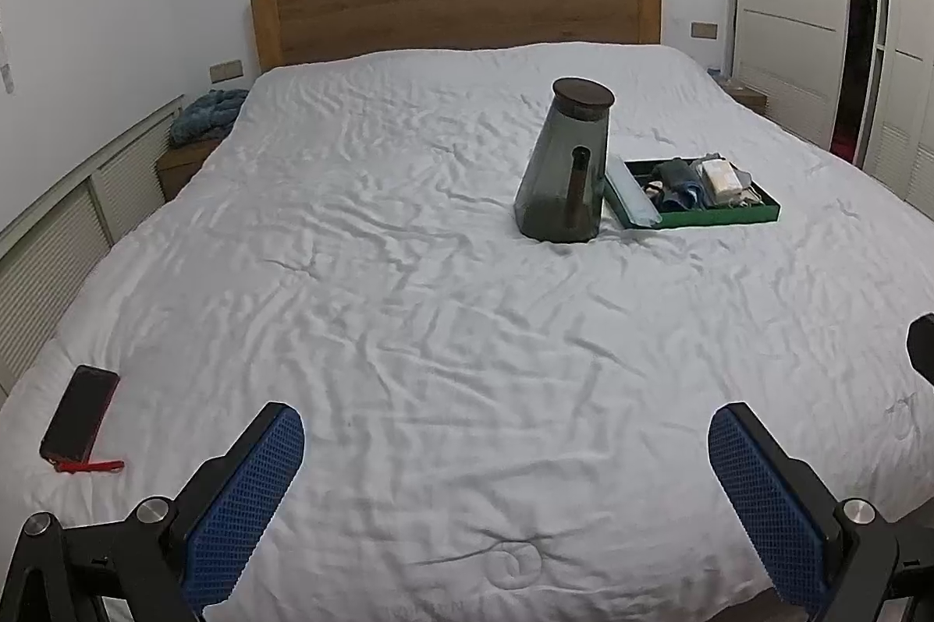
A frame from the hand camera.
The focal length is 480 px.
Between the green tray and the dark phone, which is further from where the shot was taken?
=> The green tray is the farther one.
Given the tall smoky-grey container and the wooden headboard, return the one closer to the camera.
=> The tall smoky-grey container sits closer.
